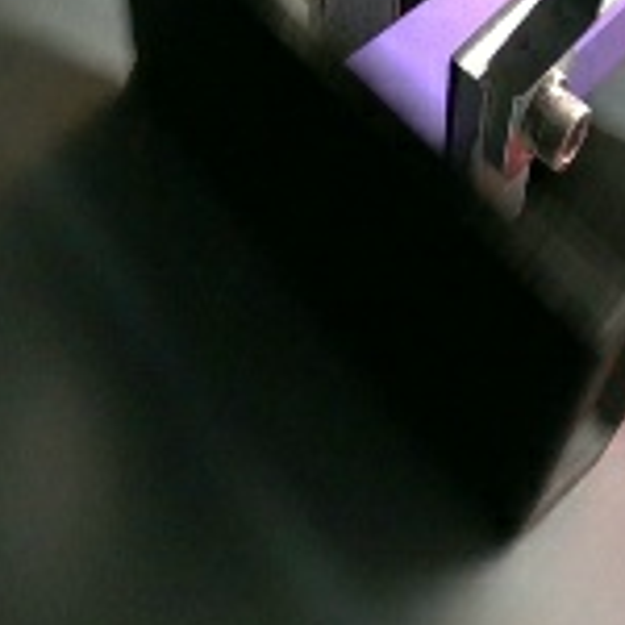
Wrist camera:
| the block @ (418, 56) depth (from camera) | 14 centimeters. |
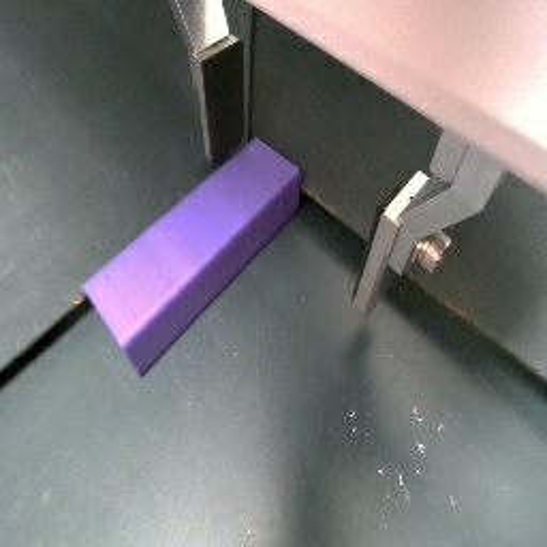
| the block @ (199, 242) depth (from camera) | 14 centimeters. |
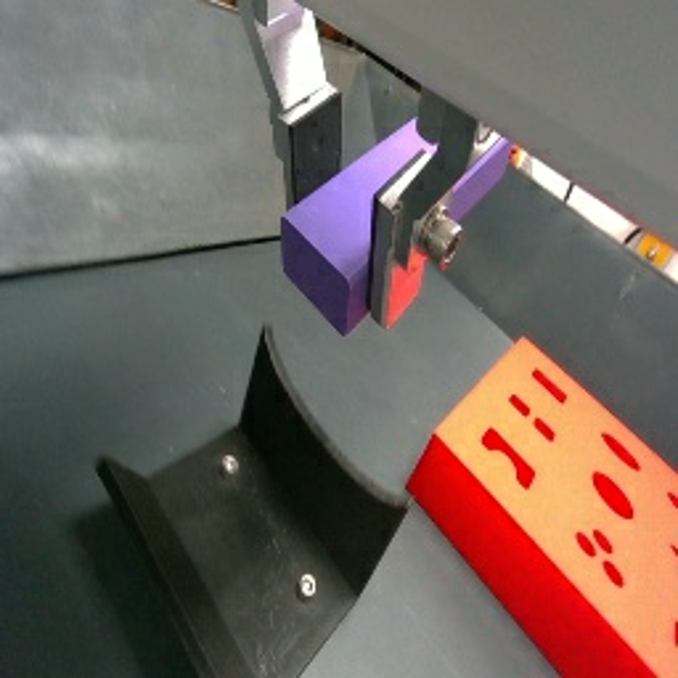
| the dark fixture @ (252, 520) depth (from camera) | 25 centimeters. |
